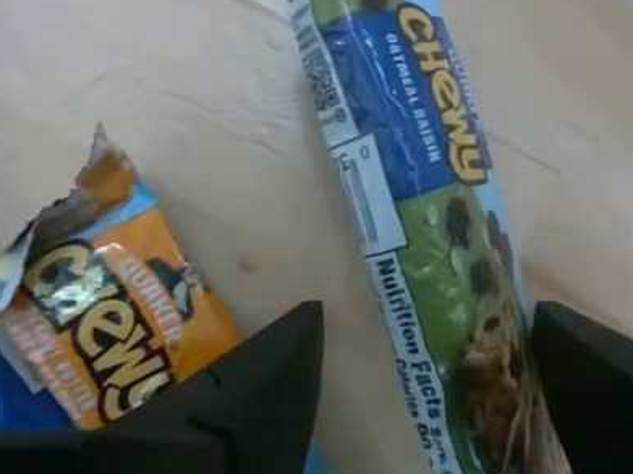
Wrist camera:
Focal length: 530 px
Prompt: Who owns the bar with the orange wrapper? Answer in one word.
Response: Unknown

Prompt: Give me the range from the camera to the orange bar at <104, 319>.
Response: About 9.5 cm.

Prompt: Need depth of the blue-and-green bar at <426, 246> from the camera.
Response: About 8.1 cm.

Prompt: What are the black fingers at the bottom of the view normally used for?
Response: Gripping and lifting objects

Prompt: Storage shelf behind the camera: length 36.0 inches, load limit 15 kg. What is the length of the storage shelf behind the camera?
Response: The storage shelf is 36.0 inches long.

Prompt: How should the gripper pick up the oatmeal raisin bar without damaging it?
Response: Hold it gently across the sides of the wrapper so that the bar inside isn't crushed.

